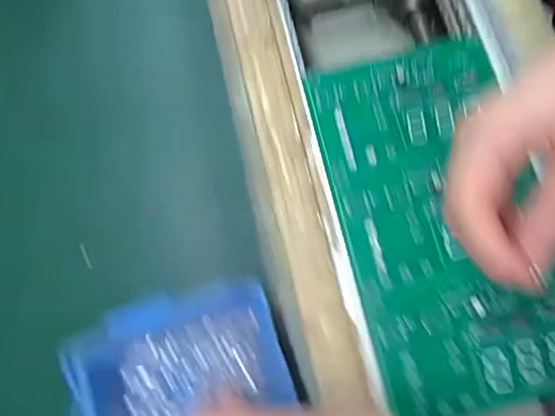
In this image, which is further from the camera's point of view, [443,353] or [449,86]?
[449,86]

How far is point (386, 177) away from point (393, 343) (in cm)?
10.0

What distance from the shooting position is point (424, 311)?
0.920 ft

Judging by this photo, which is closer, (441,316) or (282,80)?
(441,316)

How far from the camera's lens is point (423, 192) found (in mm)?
295

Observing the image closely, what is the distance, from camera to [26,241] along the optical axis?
1.066 feet

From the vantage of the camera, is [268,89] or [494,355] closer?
[494,355]

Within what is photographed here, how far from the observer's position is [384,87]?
0.319 metres

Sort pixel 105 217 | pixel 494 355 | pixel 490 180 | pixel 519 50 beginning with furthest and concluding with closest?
pixel 105 217 > pixel 519 50 > pixel 494 355 > pixel 490 180

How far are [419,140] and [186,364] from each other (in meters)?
0.190

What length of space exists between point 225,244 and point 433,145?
159 millimetres

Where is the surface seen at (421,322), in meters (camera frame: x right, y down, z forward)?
(0.084, 0.066, 0.279)

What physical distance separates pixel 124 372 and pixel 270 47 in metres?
0.214

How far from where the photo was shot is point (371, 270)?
0.944ft

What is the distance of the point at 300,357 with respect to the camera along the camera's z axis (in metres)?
0.277

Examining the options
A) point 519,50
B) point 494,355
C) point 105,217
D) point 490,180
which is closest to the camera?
point 490,180

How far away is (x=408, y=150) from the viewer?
0.306m

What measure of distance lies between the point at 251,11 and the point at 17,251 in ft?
0.692

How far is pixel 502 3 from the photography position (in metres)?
0.314

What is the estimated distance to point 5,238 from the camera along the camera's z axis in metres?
0.321

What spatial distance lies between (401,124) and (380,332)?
0.433ft

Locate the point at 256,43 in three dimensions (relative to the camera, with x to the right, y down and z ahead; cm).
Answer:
(-1.3, -11.1, 32.8)

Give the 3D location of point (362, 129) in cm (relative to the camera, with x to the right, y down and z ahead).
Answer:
(5.6, -5.2, 31.6)
